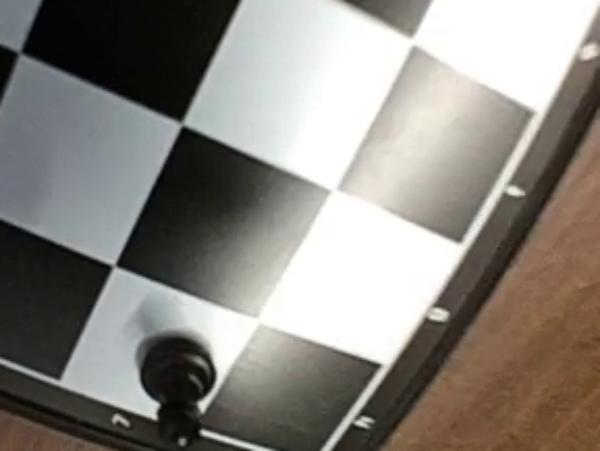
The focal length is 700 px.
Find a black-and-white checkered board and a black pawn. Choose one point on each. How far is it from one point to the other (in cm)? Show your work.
Black-and-white checkered board: at (21, 131), depth ≈ 12.4 cm
Black pawn: at (177, 375), depth ≈ 13.4 cm
Gap across the image ≈ 5.6 cm
Depth gap = 13.4 - 12.4 = 1.0 cm
Straight-line distance = √(gap across the image² + depth gap²) = √(5.6² + 1.0²) = 5.7 cm
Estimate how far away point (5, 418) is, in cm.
16.3
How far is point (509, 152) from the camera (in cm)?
13.1
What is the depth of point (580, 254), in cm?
15.9
